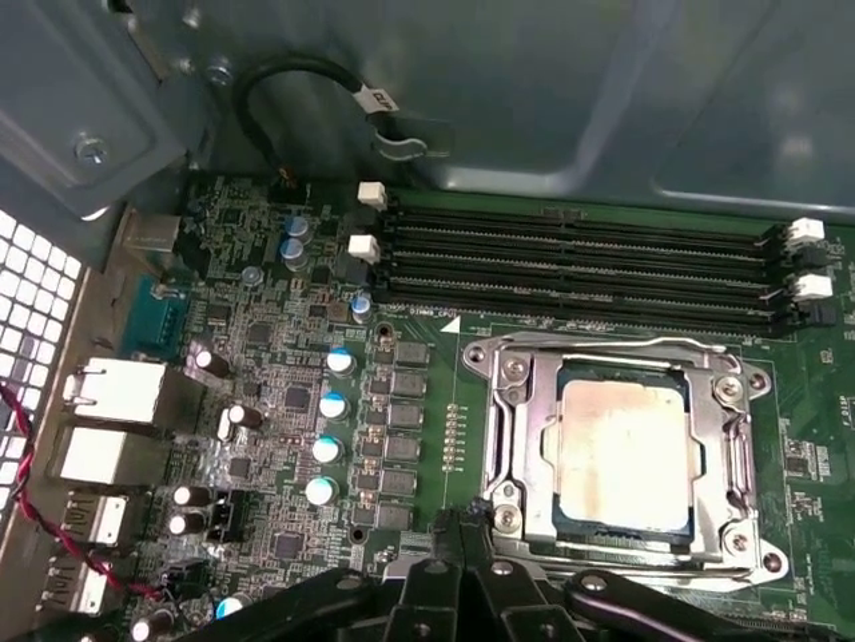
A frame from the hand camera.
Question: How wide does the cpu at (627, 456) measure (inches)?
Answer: About 1.8 in

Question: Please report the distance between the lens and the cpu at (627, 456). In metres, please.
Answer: About 0.164 m

